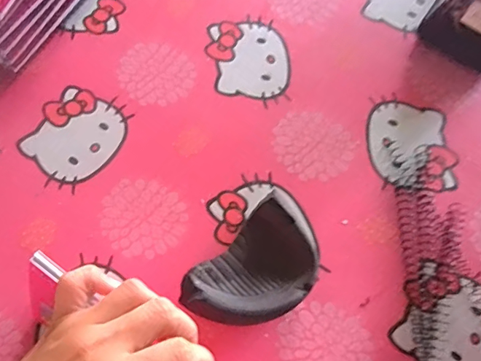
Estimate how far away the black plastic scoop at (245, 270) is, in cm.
33.3
